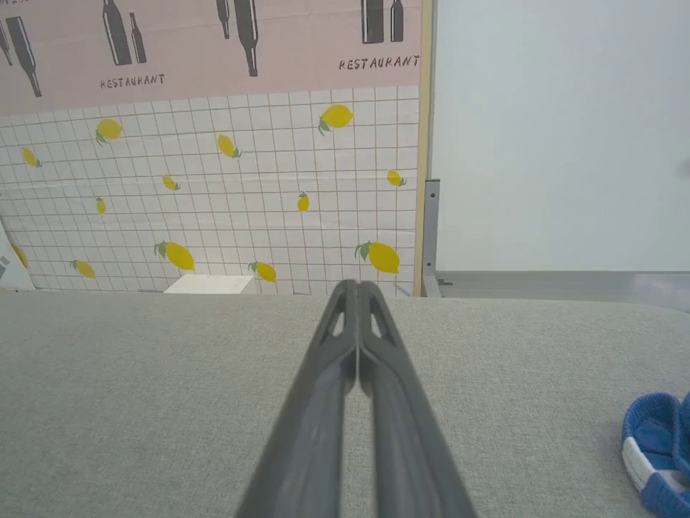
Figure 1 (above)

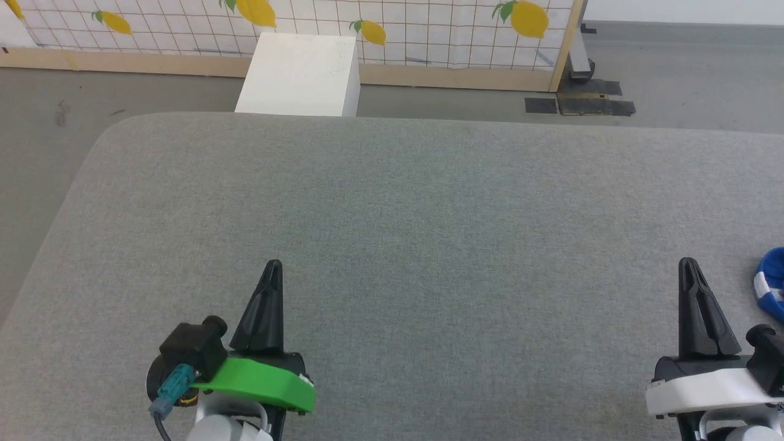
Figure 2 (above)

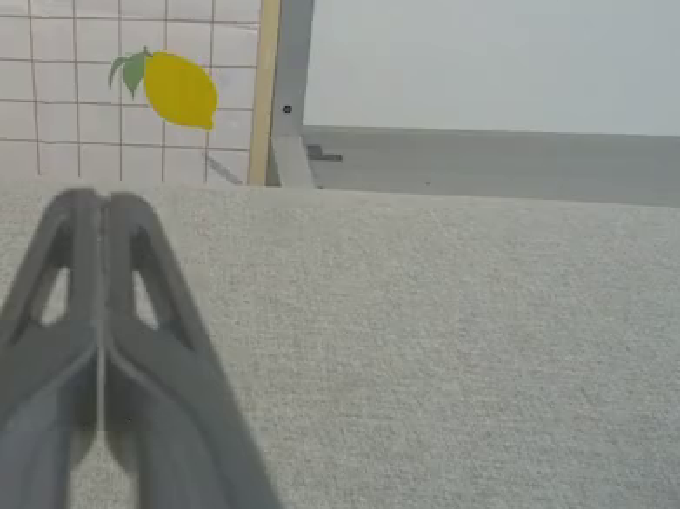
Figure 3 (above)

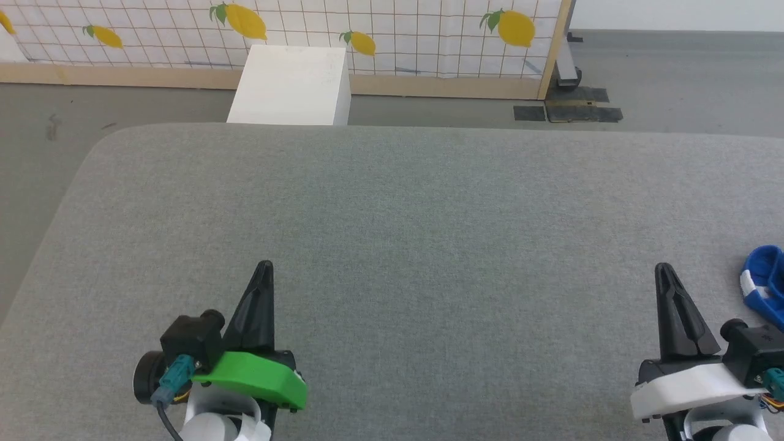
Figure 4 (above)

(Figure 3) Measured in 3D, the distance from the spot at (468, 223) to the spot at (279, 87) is 64.2 centimetres.
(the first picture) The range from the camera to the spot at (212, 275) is 104.3 centimetres.
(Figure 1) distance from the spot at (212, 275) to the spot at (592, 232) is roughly 109.6 centimetres
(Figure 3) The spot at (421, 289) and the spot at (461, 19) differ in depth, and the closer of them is the spot at (421, 289).
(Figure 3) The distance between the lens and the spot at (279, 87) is 105.0 centimetres.
